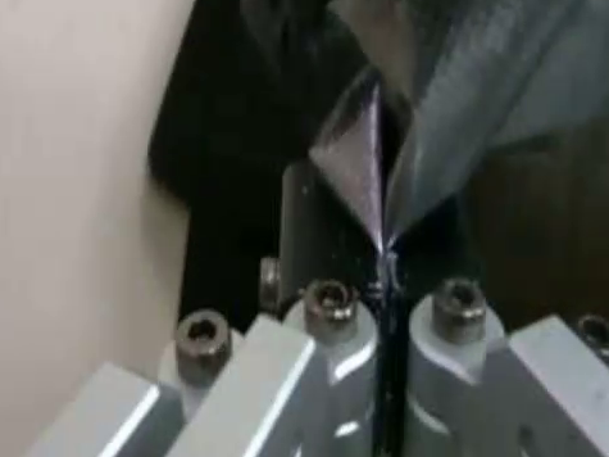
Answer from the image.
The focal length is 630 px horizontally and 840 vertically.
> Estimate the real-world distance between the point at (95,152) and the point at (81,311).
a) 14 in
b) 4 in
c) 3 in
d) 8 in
b) 4 in
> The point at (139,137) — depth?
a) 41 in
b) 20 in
b) 20 in
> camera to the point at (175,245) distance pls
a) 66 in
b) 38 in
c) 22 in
c) 22 in
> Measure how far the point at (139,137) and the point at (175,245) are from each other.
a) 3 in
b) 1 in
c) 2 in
a) 3 in
